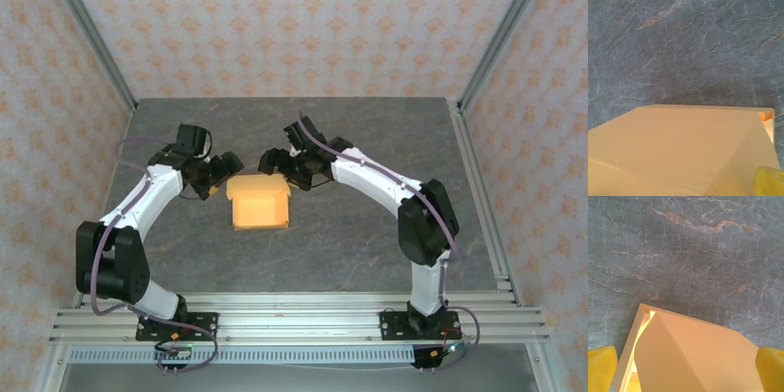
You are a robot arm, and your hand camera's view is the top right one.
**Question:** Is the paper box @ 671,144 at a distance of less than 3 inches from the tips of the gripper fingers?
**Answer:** yes

